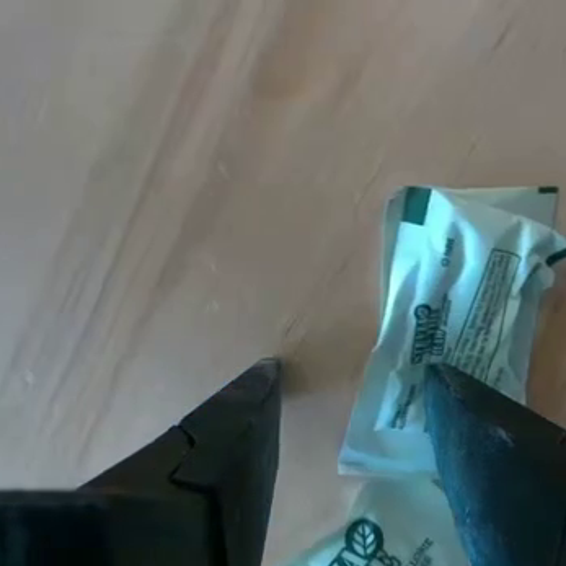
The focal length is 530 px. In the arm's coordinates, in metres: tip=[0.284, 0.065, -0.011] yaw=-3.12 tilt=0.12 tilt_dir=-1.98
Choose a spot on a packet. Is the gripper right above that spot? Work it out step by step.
Packet: pixel (402, 353)
Spot straight below the gripper: (364, 391)
Offset right in the picture ≈ 0.006 m
Offset up in the picture ≈ 0.012 m
Picture right, in the arm's axes = (cos(yaw), sin(yaw)) = (cos(-3.12), sin(-3.12)) = (-1.000, -0.022)
Picture up, in the arm's axes = (-sin(yaw), cos(yaw)) = (0.022, -1.000)
Move = offset right · picture right + offset up · picture up = 0.006 · (-1.000, -0.022) + 0.012 · (0.022, -1.000) = (-0.006, -0.012) m
New position = tip + move = (0.284, 0.065) + (-0.006, -0.012) = (0.278, 0.053) m
Distance to move = √((-0.006)² + (-0.012)²) = 0.013 m
Lined up (within 0.02 m)? 0.013 < 0.02, so yes
